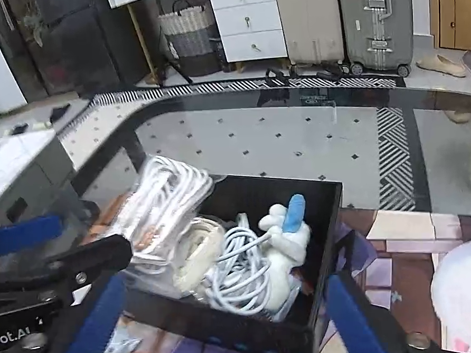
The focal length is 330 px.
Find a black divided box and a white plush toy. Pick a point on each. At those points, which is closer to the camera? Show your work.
Black divided box: pixel (291, 340), depth ~ 17.4 cm
White plush toy: pixel (285, 226), depth ~ 24.4 cm
Comparison: 17.4 < 24.4
Closer: black divided box
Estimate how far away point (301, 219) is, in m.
0.248
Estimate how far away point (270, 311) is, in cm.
21.3
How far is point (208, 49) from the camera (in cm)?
174.4
